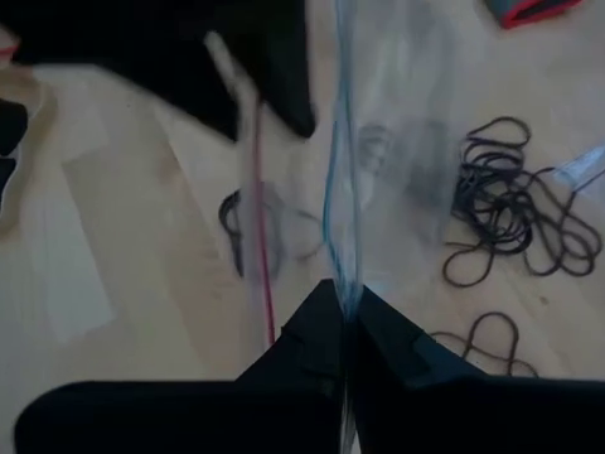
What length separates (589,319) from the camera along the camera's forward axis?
278 millimetres

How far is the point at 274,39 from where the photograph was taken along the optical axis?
0.384 ft

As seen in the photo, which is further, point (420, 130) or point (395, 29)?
point (395, 29)

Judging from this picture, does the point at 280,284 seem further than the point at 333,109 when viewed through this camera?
No

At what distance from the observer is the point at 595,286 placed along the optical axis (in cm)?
28.5

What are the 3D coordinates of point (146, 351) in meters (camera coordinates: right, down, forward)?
(-0.107, 0.085, 0.278)

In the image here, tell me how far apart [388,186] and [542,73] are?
168 millimetres

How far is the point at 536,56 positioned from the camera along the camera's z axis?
0.35 m

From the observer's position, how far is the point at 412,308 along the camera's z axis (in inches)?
11.16

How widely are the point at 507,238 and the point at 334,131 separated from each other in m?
0.15

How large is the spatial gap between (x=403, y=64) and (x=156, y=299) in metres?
0.27

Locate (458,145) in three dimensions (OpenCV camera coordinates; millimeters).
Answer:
(122, -64, 322)

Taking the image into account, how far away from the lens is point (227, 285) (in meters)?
0.29

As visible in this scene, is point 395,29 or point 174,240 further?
point 395,29

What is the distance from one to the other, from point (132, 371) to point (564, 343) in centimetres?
29.1

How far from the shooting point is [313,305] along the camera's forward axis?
0.281 feet

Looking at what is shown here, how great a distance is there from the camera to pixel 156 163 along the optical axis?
323 millimetres
